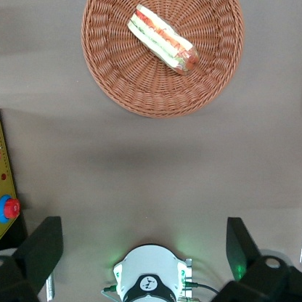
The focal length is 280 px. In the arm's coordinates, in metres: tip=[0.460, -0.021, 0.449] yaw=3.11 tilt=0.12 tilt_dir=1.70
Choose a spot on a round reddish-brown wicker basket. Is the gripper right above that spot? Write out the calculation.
Round reddish-brown wicker basket: pixel (122, 77)
Going straight down, the gripper lands at: (156, 98)
Gap right in the picture ≈ -0.066 m
Gap up in the picture ≈ 0.042 m
Picture right, in the arm's axes = (cos(yaw), sin(yaw)) = (cos(3.11), sin(3.11)) = (-1.000, 0.032)
Picture up, in the arm's axes = (-sin(yaw), cos(yaw)) = (-0.032, -1.000)
Move = gap right × picture right + gap up × picture up = -0.066 × (-1.000, 0.032) + 0.042 × (-0.032, -1.000) = (0.065, -0.044) m
Target = tip + move = (0.460, -0.021) + (0.065, -0.044) = (0.525, -0.065) m
Distance to move = √(0.065² + (-0.044)²) = 0.078 m
Lined up (within 0.02 m)? 0.078 ≥ 0.02, so no
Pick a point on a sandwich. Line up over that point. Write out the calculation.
Sandwich: pixel (161, 38)
Going straight down, the gripper lands at: (156, 98)
Gap right in the picture ≈ 0.012 m
Gap up in the picture ≈ 0.112 m
Picture right, in the arm's axes = (cos(yaw), sin(yaw)) = (cos(3.11), sin(3.11)) = (-1.000, 0.032)
Picture up, in the arm's axes = (-sin(yaw), cos(yaw)) = (-0.032, -1.000)
Move = gap right × picture right + gap up × picture up = 0.012 × (-1.000, 0.032) + 0.112 × (-0.032, -1.000) = (-0.016, -0.112) m
Target = tip + move = (0.460, -0.021) + (-0.016, -0.112) = (0.444, -0.133) m
Distance to move = √((-0.016)² + (-0.112)²) = 0.113 m
Lined up already (within 0.02 m)? 0.113 ≥ 0.02, so no
